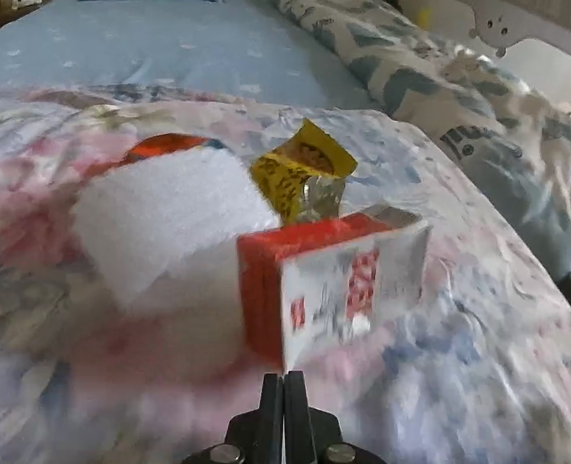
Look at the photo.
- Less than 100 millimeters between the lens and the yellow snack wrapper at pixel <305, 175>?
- Nope
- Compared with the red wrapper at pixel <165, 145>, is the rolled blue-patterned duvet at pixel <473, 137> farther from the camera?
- Yep
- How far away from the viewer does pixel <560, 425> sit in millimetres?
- ~144 millimeters
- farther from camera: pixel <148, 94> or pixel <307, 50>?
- Pixel <307, 50>
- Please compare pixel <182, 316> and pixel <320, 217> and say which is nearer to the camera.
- Pixel <182, 316>
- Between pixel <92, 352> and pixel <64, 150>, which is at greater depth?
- Pixel <64, 150>
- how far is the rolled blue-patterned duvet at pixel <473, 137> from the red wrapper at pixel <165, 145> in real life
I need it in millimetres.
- ~376 millimeters
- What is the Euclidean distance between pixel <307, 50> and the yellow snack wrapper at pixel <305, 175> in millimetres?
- ~877 millimeters
